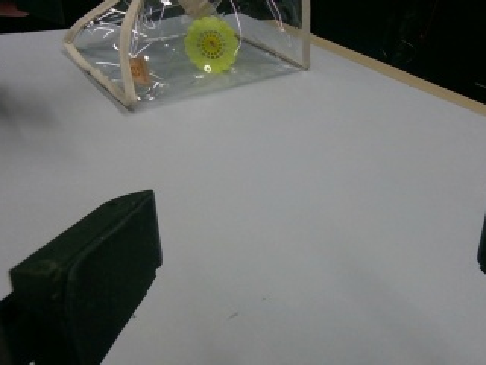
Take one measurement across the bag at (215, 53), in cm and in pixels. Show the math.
True span ≈ 30.6 cm
Endpoints: (69, 53), (309, 53)
Span in pixels = 309 - 69 = 240 px
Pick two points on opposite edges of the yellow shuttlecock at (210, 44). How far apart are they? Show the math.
True span ≈ 6.4 cm
Endpoints: (186, 44), (237, 44)
Span in pixels = 237 - 186 = 51 px
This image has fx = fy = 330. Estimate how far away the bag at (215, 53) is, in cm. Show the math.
Depth = focal length × true span / span in pixels = 330 × 30.6 / 240 = 42.1 cm
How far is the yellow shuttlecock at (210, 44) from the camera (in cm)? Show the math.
Depth = focal length × true span / span in pixels = 330 × 6.4 / 51 = 41.4 cm
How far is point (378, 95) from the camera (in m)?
0.419
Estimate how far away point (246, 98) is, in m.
0.378
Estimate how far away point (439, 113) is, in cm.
39.2
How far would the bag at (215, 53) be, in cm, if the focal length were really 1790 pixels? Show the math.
Depth = focal length × true span / span in pixels = 1790 × 30.6 / 240 = 228.2 cm
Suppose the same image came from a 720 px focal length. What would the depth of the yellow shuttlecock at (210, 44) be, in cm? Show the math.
Depth = focal length × true span / span in pixels = 720 × 6.4 / 51 = 90.4 cm
